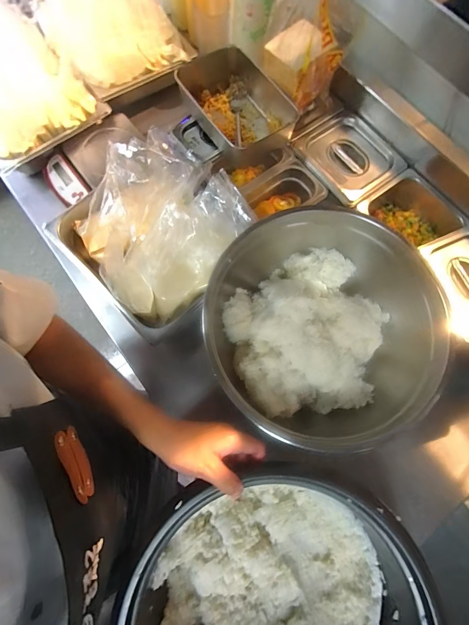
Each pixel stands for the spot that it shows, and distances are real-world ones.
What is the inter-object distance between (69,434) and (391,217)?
0.658 metres

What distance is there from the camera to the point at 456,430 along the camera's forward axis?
570 mm

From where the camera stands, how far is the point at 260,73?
0.611 m

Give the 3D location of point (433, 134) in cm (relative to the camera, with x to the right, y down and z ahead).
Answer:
(36.8, -33.0, 57.5)

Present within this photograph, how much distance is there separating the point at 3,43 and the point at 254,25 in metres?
0.531

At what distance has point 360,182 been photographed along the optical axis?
23.43 inches

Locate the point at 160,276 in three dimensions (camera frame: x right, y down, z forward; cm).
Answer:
(-13.5, -6.7, 57.0)

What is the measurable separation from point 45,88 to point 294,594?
107.4 cm

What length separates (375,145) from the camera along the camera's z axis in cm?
61.4

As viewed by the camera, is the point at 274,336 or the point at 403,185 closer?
the point at 274,336

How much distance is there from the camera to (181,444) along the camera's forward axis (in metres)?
0.367

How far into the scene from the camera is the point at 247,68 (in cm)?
61.8

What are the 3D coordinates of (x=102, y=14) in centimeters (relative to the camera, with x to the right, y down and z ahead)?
(-28.9, -65.5, 68.3)

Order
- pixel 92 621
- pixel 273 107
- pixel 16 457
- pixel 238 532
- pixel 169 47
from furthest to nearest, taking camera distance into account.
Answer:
pixel 169 47, pixel 273 107, pixel 238 532, pixel 92 621, pixel 16 457

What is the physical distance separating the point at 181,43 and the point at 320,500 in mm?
998

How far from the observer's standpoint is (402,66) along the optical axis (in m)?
0.605

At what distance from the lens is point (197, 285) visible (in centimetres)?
59.4

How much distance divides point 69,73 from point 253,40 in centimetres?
39.5

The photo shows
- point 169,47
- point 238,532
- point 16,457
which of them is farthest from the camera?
point 169,47

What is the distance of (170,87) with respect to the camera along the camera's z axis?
72.5cm

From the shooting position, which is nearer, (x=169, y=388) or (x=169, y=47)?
(x=169, y=388)

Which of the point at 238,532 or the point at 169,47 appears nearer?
the point at 238,532

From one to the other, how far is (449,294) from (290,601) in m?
0.561
